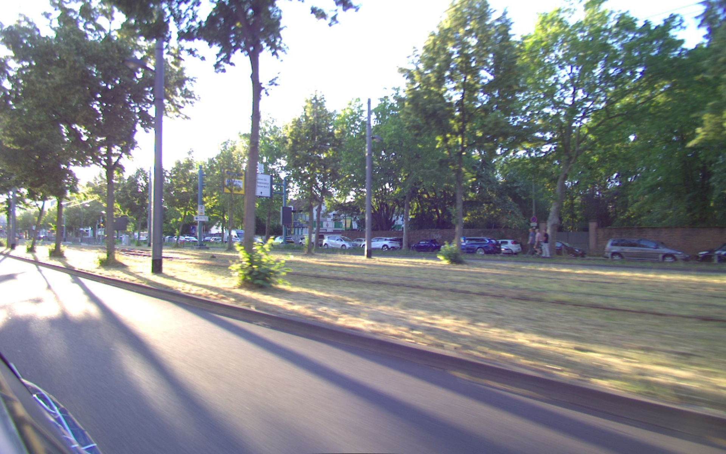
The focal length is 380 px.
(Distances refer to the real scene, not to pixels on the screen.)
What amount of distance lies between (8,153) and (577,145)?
32930mm

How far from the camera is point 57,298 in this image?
866cm

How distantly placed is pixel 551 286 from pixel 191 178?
33364 millimetres

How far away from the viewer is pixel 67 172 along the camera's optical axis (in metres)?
21.0

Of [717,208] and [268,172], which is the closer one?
[717,208]

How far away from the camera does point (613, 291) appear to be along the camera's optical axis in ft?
29.7

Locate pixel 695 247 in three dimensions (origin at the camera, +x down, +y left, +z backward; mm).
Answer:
(1618, -26028, -29073)

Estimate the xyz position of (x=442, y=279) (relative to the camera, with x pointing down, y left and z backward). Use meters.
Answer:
(1.59, -2.58, -11.44)

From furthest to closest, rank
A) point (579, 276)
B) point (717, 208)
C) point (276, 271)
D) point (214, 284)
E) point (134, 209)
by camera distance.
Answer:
point (134, 209), point (717, 208), point (579, 276), point (214, 284), point (276, 271)

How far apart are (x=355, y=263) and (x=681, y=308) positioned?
41.2 ft

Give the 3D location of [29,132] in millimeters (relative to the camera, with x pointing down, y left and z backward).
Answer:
(-3451, 12450, -14337)

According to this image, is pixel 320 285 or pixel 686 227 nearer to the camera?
pixel 320 285

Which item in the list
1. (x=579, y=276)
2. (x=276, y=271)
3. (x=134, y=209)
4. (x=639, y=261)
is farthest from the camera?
(x=134, y=209)

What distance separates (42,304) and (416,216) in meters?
44.2

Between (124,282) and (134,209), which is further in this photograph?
(134,209)

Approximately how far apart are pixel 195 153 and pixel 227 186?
992cm

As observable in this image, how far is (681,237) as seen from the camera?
29.6m

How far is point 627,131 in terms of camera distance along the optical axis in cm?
3082

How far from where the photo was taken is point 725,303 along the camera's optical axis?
7.51 metres

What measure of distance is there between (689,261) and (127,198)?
50.7 metres

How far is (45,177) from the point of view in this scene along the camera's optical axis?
22.7m

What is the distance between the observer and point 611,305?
7205mm

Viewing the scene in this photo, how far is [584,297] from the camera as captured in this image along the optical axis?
8.19m
